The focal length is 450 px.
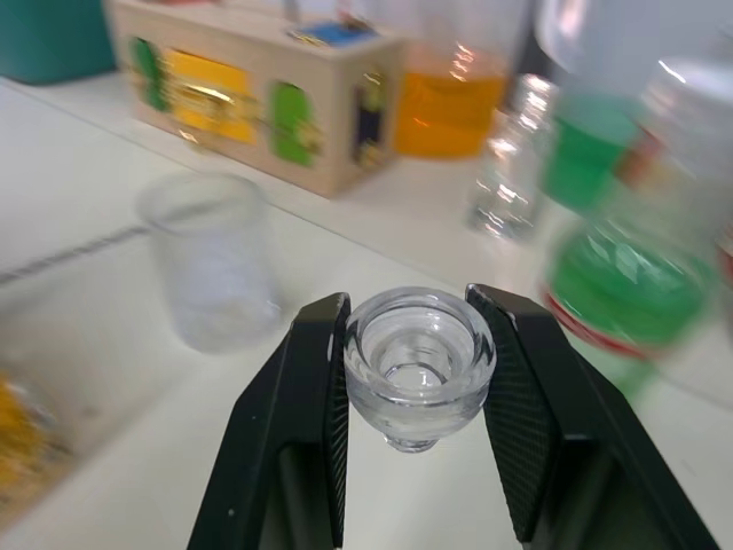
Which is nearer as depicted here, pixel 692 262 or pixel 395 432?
pixel 395 432

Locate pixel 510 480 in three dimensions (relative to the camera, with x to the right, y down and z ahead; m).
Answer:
(0.024, 0.036, 0.075)

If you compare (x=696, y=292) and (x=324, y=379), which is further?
(x=696, y=292)

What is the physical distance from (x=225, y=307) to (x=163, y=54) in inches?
13.47

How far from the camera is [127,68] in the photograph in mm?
507

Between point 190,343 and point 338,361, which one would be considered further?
point 190,343

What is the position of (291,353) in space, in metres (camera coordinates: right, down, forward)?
(-0.012, 0.013, 0.071)

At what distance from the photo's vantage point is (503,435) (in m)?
0.078

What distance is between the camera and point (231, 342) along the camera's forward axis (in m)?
0.283

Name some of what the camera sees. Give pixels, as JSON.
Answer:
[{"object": "clear glass stopper", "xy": [417, 361]}]

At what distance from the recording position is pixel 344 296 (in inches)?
3.57

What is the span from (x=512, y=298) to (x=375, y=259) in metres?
0.287

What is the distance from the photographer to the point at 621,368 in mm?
186

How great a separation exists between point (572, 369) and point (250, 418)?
4.7cm

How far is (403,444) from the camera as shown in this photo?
8.6cm

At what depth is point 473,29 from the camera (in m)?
0.437

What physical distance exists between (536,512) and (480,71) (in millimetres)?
472

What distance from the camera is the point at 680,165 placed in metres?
0.150
